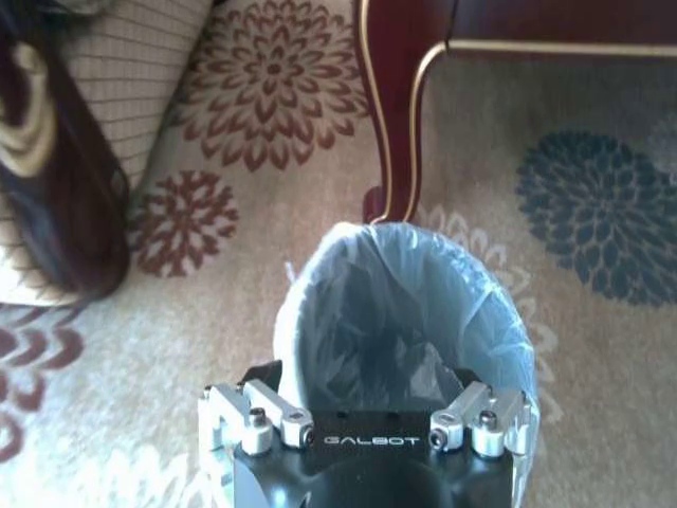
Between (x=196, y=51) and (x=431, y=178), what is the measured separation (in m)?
0.701

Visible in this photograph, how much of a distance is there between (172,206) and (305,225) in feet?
0.911

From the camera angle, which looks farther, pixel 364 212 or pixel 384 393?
pixel 364 212

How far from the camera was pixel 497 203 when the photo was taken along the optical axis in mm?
720

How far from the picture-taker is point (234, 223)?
0.690 metres

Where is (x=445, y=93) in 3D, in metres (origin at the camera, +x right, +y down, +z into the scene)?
(0.264, -0.312, 0.869)

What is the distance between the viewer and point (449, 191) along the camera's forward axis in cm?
72.9

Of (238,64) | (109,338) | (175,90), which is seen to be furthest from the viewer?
(238,64)

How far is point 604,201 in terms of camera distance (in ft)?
2.367

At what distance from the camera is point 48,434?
503mm

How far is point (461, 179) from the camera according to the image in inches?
29.33

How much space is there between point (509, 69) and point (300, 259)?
0.714m

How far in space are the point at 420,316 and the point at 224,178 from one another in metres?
0.505

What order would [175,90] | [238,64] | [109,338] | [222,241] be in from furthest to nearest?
1. [238,64]
2. [175,90]
3. [222,241]
4. [109,338]

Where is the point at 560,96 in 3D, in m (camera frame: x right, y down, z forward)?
(0.558, -0.308, 0.869)

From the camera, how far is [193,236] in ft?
2.209

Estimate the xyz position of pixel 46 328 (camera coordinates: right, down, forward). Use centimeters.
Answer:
(-50.7, 9.2, 58.0)

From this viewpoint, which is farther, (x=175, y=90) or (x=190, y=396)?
(x=175, y=90)

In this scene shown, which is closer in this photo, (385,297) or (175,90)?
(385,297)

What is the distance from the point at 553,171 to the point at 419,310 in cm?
53.5

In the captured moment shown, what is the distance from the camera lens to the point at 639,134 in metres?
0.810

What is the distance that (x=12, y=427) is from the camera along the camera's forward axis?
1.663ft

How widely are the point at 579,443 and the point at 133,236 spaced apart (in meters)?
0.822
